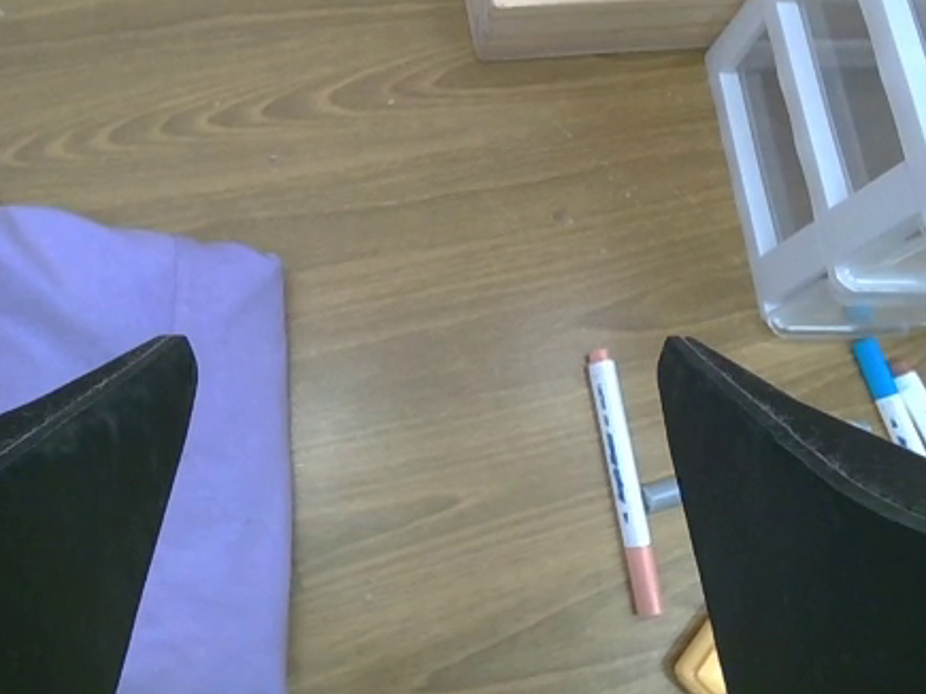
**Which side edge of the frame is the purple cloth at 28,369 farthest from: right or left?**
right

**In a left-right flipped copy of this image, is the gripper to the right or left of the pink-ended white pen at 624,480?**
right

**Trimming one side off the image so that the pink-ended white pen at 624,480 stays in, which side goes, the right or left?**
left

